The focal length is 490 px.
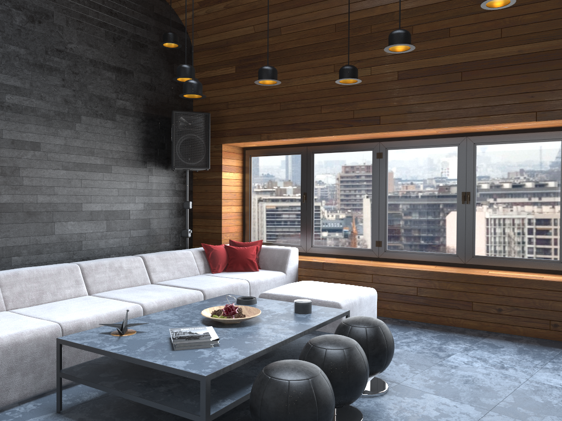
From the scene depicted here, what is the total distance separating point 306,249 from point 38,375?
371 cm

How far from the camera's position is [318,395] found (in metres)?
2.15

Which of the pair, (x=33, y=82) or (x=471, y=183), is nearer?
(x=33, y=82)

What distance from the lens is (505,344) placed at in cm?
419

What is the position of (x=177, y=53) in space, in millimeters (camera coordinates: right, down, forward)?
(-1334, -2015, 6278)

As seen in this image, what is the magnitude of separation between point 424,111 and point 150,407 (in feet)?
12.1

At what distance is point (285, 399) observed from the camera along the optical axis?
2114 mm

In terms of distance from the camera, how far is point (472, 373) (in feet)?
11.4

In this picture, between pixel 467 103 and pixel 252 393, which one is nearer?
pixel 252 393

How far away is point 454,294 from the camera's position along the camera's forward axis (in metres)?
4.77

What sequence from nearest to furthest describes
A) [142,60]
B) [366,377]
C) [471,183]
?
[366,377]
[471,183]
[142,60]

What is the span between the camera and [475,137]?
5081mm

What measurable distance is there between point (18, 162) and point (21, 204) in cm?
40

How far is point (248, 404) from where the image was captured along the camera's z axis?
2.93 m

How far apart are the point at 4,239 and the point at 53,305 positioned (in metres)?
1.26

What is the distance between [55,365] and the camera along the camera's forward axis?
3.06m

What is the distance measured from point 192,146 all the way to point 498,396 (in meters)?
4.52

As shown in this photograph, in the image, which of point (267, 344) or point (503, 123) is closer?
point (267, 344)

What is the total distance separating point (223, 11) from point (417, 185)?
3.15 meters

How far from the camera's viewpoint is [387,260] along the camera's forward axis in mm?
5607

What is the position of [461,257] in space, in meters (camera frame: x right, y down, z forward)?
(1.92, 0.51, 5.17)

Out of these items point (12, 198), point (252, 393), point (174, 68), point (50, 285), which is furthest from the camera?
point (174, 68)

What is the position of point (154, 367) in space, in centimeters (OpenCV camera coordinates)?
(-62, 77, 238)
